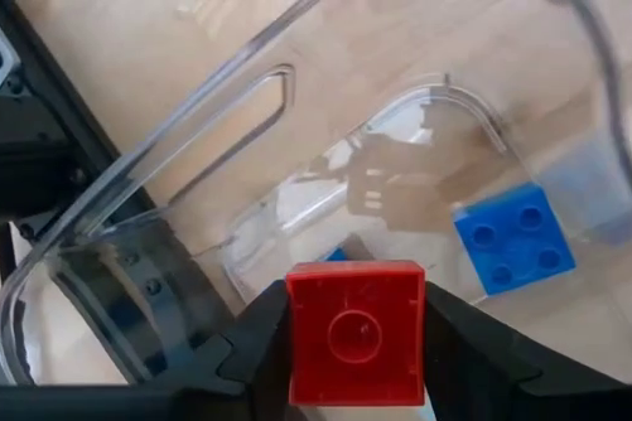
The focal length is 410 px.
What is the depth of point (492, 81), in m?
0.156
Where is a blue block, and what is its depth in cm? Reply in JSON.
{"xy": [515, 243], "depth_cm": 14.5}
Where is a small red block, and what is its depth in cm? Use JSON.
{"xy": [355, 298], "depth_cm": 9.1}
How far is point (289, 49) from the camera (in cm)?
17.9
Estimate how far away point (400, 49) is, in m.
0.164
